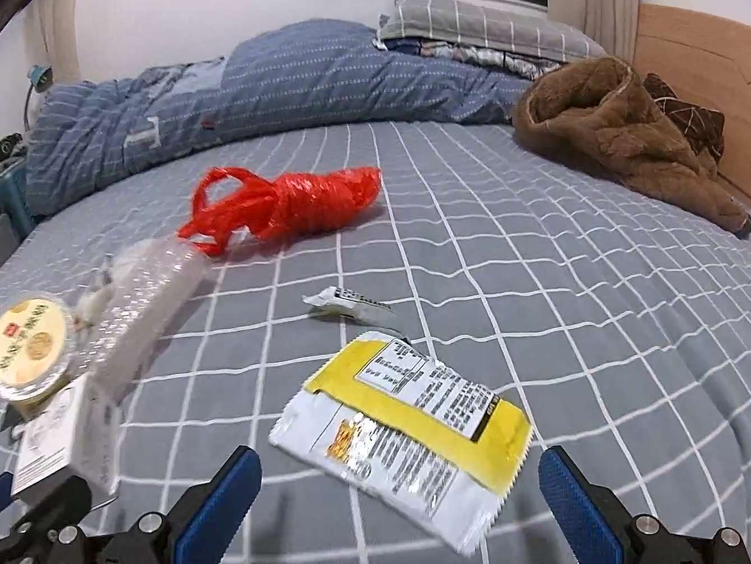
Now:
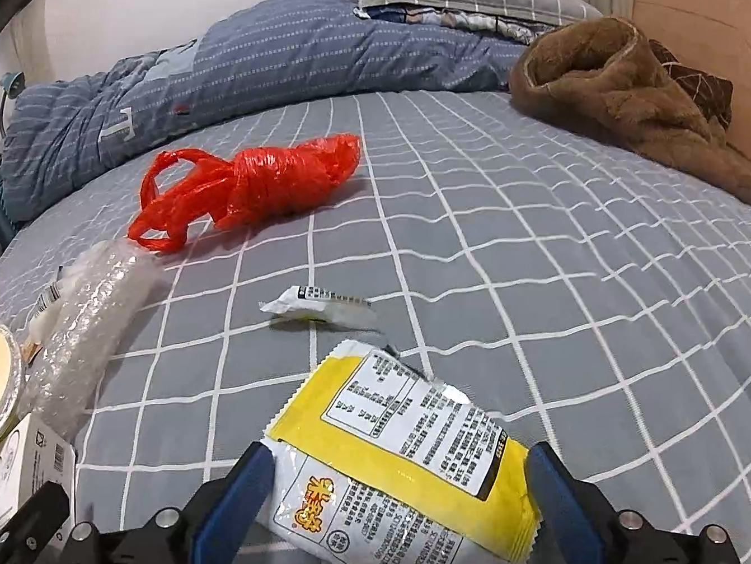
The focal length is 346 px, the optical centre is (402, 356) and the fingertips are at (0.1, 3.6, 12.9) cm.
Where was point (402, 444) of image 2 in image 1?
[415, 399]
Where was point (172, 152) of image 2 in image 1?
[222, 169]
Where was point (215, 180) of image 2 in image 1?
[260, 197]
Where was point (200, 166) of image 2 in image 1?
[246, 183]
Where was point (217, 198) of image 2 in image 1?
[261, 213]
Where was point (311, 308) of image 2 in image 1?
[344, 305]
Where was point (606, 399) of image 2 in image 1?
[572, 382]
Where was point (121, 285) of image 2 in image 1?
[177, 276]
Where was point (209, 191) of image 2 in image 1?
[255, 206]
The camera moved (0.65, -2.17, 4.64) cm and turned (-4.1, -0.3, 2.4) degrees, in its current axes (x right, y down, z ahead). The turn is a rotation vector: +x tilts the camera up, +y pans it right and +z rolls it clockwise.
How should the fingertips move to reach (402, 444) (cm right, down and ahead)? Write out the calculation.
Match in image 1: (415, 399)
Lens distortion: small
With the camera's turn undone = (415, 399) rotated by (4.1, 0.3, -2.4) degrees = (418, 373)
Shift in y = 373 - 444 = -71 px
Pixels from centre = 373 - 356 = 17 px
Depth = (focal length · move down - pixels from centre · move ahead) / shift = (346 · (-2.17) - 17 · 4.64) / (-71) = (-750.82 - 78.88) / (-71) = -829.7 / (-71) = 11.7 cm
Right of the camera = (x - centre x) · depth / focal length = (402 - 402) · 11.7 / 346 = 0.0 cm
Down from the camera = (y - centre y) · depth / focal length = (444 - 356) · 11.7 / 346 = 3.0 cm
From the fingertips = (right, down, depth) - fingertips = (0.0, 3.0, 11.7) - (0.1, 3.6, 12.9) = (-0.1, -0.6, -1.2) cm
Would closing now pinch that exact spot? yes
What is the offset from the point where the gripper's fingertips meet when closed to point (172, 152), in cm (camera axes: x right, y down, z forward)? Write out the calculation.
Match in image 1: (222, 169)
Lens distortion: too large to triangulate
Depth by eye ≈ 17.2 cm
Right of the camera ≈ -16.3 cm
Down from the camera ≈ -14.4 cm
From the fingertips = (right, down, depth) - fingertips = (-16.3, -14.4, 17.2) - (0.1, 3.6, 12.9) = (-16.4, -18.0, 4.3) cm
Would closing now pinch that exact spot? no
